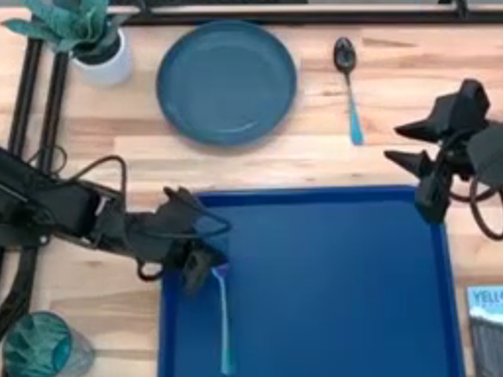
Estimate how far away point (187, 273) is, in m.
0.846
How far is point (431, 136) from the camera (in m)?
0.779
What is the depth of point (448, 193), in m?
0.698
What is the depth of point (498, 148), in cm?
60.1
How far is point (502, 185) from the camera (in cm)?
70.2
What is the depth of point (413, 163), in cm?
72.9
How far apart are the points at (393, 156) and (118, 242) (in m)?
0.363
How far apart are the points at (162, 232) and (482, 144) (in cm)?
41.7
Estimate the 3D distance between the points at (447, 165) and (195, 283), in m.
0.372
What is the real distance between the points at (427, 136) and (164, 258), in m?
0.404
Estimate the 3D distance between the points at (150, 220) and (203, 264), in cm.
10.2
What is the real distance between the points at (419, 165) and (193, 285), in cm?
35.2
